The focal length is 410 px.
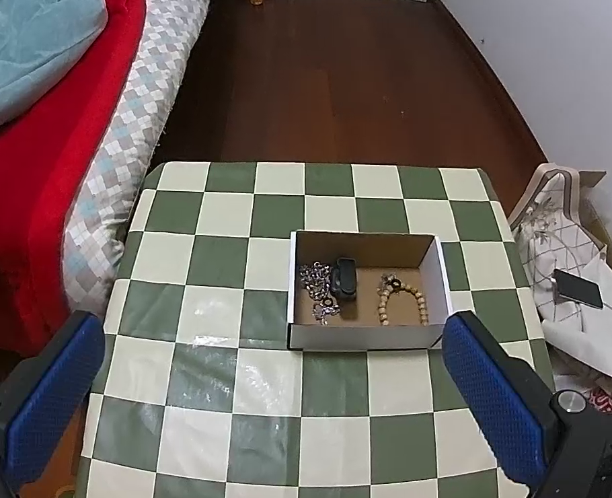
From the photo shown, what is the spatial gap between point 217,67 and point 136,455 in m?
1.510

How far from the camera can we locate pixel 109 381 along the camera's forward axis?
1.374ft

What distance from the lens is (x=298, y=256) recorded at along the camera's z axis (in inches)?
20.08

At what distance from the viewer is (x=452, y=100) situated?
1.495 metres

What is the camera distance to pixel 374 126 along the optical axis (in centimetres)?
136.7

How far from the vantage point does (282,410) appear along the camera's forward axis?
1.389ft

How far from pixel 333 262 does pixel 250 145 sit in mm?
857

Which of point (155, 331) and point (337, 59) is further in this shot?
point (337, 59)

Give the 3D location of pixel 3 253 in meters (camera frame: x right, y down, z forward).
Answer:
(-0.419, 0.020, 0.464)

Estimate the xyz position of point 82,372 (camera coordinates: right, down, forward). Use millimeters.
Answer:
(-59, 35, 96)

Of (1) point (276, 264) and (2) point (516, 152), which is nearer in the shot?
(1) point (276, 264)

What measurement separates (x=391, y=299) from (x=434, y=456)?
7.91 inches

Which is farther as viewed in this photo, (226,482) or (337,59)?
(337,59)

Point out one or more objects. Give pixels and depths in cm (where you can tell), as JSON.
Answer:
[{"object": "silver chain", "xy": [319, 285]}, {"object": "wooden bead bracelet", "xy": [403, 299]}, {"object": "small open cardboard box", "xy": [369, 336], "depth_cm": 43.3}, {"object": "green-and-white checkered table", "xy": [268, 443], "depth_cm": 40.1}]

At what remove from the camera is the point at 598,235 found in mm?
898

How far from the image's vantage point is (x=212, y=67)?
1.529 metres

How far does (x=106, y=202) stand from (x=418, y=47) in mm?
1676

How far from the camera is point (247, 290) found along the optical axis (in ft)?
1.650
